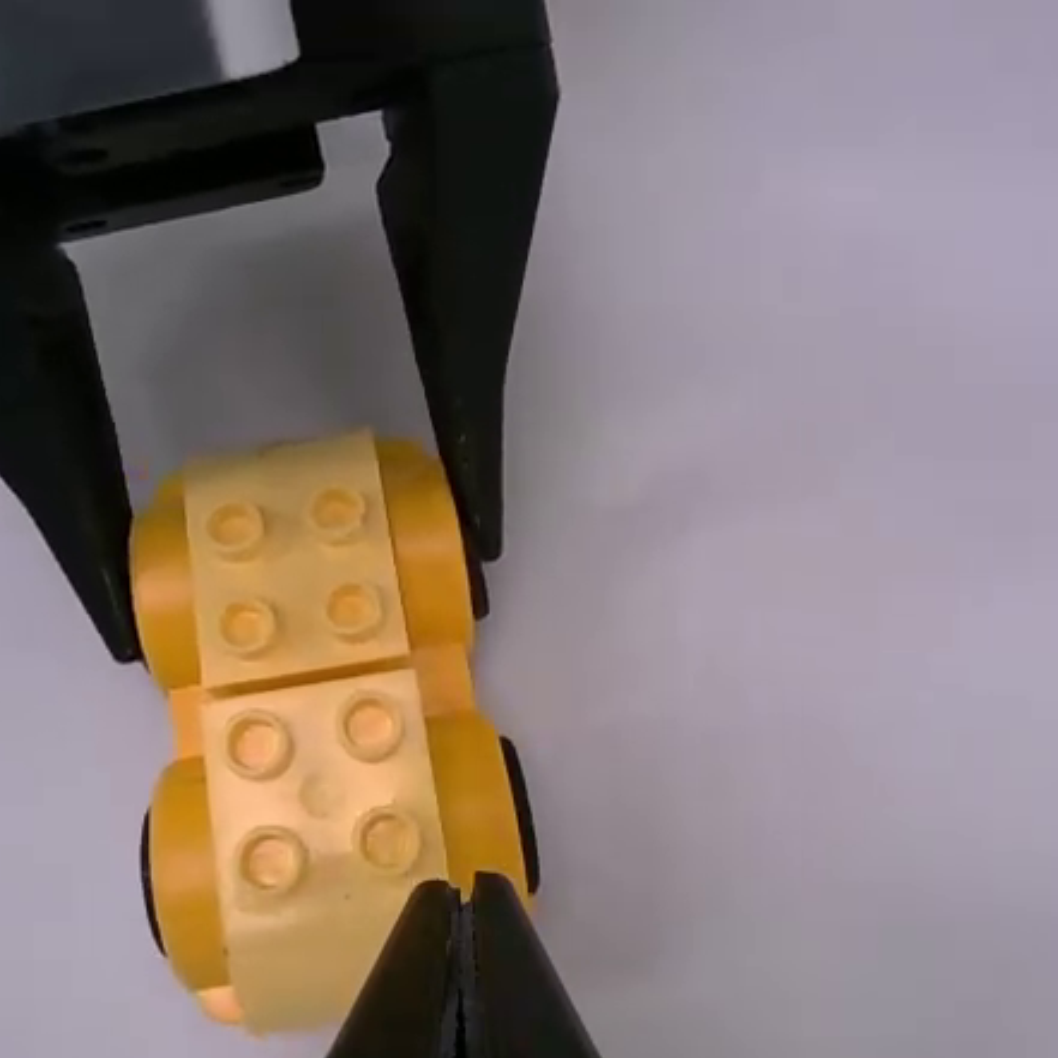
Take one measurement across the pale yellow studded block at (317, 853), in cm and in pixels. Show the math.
Actual span: about 3.2 cm
Opposite edges: (217, 870), (442, 833)
Apparent span = sqrt((442 - 217)^2 + (870 - 833)^2) = 228 px
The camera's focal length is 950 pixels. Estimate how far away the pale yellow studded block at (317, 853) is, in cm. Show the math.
Depth = focal length * actual span / apparent span = 950 * 3.2 / 228 = 13.3 cm
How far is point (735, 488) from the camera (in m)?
0.192
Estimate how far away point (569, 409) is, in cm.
19.8
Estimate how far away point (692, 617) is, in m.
0.183
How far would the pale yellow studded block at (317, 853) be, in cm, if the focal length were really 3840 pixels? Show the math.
Depth = focal length * actual span / apparent span = 3840 * 3.2 / 228 = 53.9 cm
